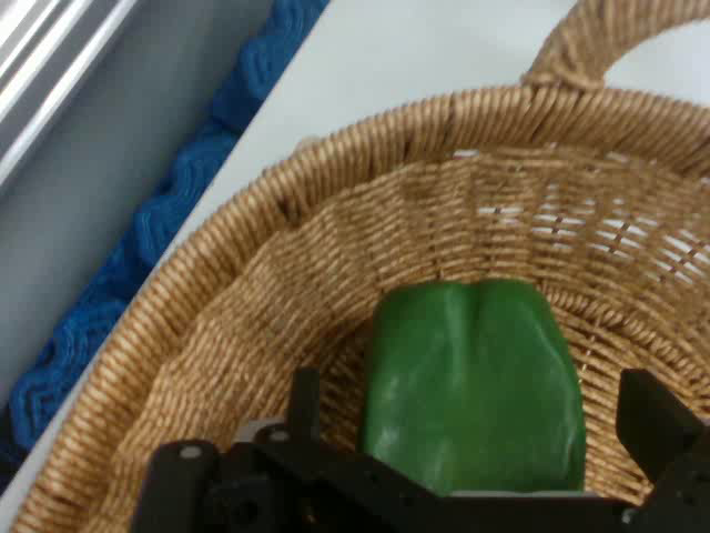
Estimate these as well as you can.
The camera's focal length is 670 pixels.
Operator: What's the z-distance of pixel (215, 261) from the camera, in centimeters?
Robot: 18.7 cm.
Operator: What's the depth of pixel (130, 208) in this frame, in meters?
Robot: 0.593 m.
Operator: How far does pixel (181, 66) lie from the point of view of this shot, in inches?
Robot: 23.1 in.
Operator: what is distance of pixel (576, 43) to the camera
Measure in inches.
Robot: 7.2 in.
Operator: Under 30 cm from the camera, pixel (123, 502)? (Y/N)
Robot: Y.
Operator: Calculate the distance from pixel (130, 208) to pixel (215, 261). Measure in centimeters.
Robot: 43.8 cm.
